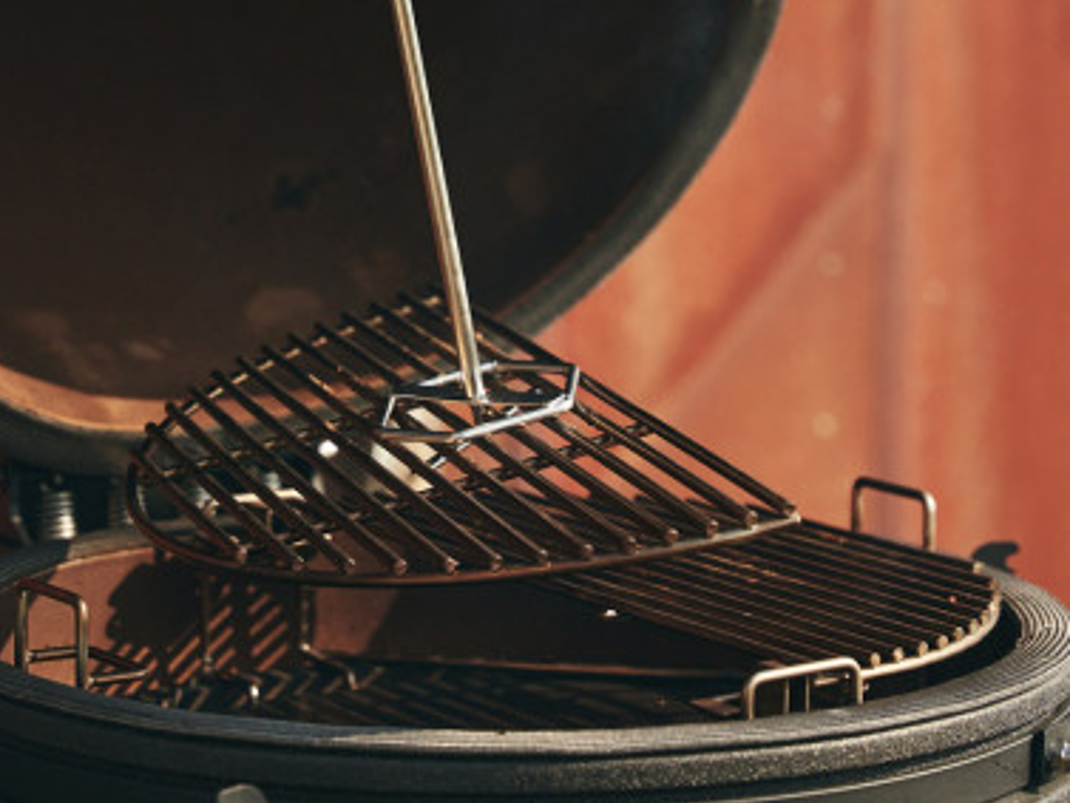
distance from the stainless steel tool shaft at <427, 134> to the cast iron cooking grate at <424, 500> is roughly 0.16 meters
The spot at pixel <310, 310> lies at a distance from the spot at pixel <228, 49> of about 0.15 meters.
The camera sees the stainless steel tool shaft at <427, 134> at a depth of 1.23 meters.
Of the spot at pixel <367, 614> and the cast iron cooking grate at <424, 500>, the more distant from the viewpoint is the spot at pixel <367, 614>.
The picture puts the spot at pixel <310, 310> at a depth of 1.53 meters.
